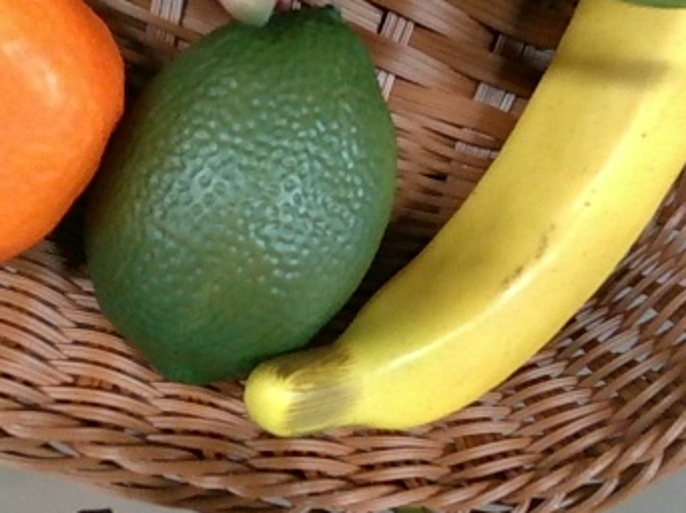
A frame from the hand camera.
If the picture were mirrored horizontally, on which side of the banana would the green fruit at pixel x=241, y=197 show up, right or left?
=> Right.
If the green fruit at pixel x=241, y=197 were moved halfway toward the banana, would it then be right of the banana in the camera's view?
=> No.
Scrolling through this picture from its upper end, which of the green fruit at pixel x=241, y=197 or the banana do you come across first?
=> The banana.
